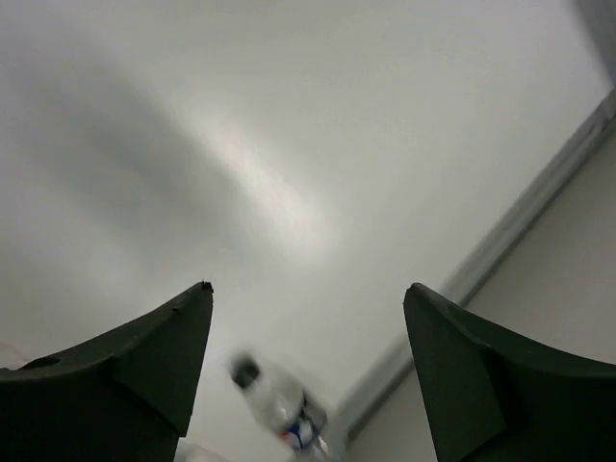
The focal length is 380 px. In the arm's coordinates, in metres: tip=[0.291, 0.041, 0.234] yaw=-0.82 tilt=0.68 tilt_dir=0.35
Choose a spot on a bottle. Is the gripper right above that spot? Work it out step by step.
Bottle: at (279, 401)
Spot straight below the gripper: (236, 202)
Offset right in the image ≈ 0.029 m
Offset up in the image ≈ -0.211 m
Image right, in the arm's axes = (cos(yaw), sin(yaw)) = (cos(-0.82), sin(-0.82)) = (0.682, -0.731)
Image up, in the arm's axes = (-sin(yaw), cos(yaw)) = (0.731, 0.682)
Move = offset right × image right + offset up × image up = 0.029 × (0.682, -0.731) + (-0.211) × (0.731, 0.682) = (-0.134, -0.165) m
Target = tip + move = (0.291, 0.041) + (-0.134, -0.165) = (0.157, -0.124) m
Distance to move = √((-0.134)² + (-0.165)²) = 0.213 m
Lined up (within 0.02 m)? 0.213 ≥ 0.02, so no
